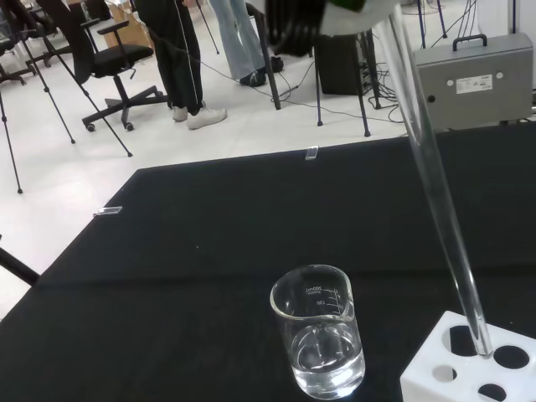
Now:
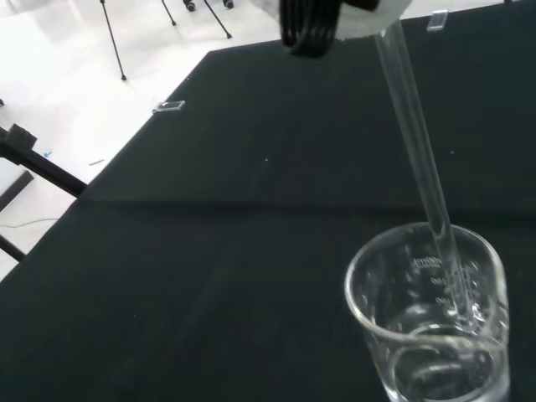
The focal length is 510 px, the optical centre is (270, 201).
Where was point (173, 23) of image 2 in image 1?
[72, 142]
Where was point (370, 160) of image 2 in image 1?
[273, 244]
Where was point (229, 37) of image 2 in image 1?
[130, 155]
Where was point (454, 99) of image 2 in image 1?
[326, 204]
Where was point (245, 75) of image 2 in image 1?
[172, 187]
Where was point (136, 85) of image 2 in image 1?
[35, 199]
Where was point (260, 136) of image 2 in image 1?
[190, 231]
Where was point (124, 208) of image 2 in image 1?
[80, 288]
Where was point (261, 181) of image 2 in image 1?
[195, 262]
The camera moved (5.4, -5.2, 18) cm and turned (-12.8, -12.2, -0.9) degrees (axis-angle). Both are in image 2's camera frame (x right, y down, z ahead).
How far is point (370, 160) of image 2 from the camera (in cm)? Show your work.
Match in image 1: (273, 244)
Lens distortion: small
Without the rotation = (273, 244) rotated by (12.8, 12.2, 0.9) degrees = (384, 130)
Disparity in y = 130 - 160 = -30 px
Pixels from centre = 130 - 201 = -71 px
Depth = (focal length * move down - pixels from centre * move ahead) / disparity = (510 * (-5.2) - (-71) * 18) / (-30) = (-2652 - (-1278)) / (-30) = -1374 / (-30) = 45.8 cm
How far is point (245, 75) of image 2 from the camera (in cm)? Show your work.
Match in image 1: (172, 187)
Lens distortion: small
Without the rotation = (172, 187) rotated by (12.8, 12.2, 0.9) degrees = (282, 70)
Disparity in x = 282 - 245 = 37 px
Pixels from centre = 282 - 270 = 12 px
Depth = (focal length * move right - pixels from centre * move ahead) / disparity = (510 * 5.4 - 12 * 18) / 37 = (2754 - 216) / 37 = 2538 / 37 = 68.6 cm
